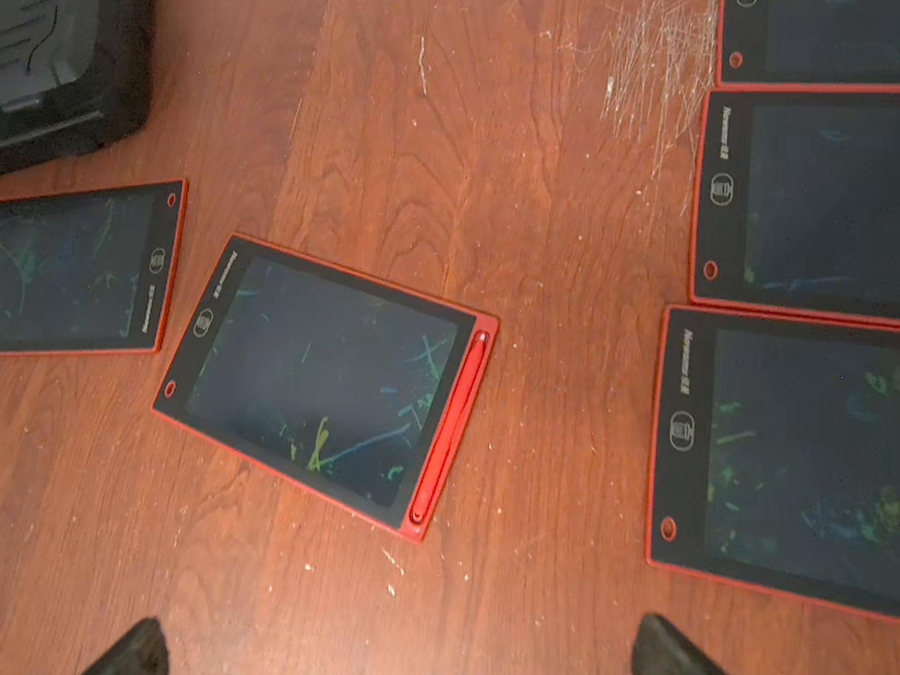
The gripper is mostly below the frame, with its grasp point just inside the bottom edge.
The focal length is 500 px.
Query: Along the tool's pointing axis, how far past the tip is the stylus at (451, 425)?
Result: Approx. 20.7 cm.
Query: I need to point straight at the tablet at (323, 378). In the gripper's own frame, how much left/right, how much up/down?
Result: 5.9 cm left, 7.6 cm down.
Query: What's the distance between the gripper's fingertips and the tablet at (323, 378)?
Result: Approx. 26.0 cm.
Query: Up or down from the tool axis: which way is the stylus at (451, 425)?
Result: Down.
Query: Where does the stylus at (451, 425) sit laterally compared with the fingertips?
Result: 2.7 cm right.
